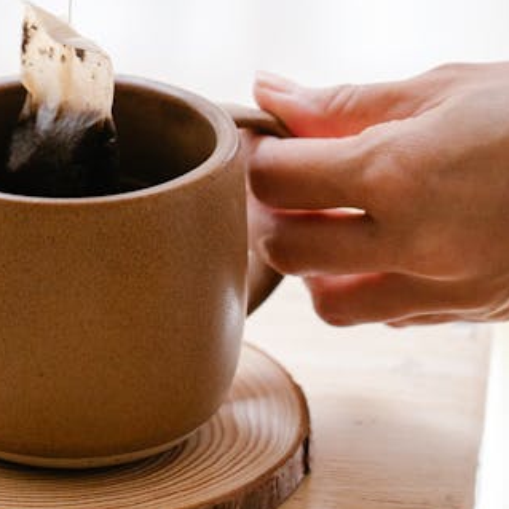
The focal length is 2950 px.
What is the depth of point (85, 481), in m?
0.723
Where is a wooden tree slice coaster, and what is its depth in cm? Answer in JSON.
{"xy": [34, 505], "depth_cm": 71.2}
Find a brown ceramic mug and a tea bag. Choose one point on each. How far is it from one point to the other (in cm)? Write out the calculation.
Brown ceramic mug: at (72, 280), depth ≈ 69.3 cm
Tea bag: at (63, 114), depth ≈ 74.2 cm
Gap in the image plane ≈ 3.5 cm
Depth gap = 74.2 − 69.3 = 4.9 cm
Distance = √(gap in the image plane² + depth gap²) = √(3.5² + 4.9²) = 6.0 cm
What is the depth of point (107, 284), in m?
0.695
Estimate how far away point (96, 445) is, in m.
0.709
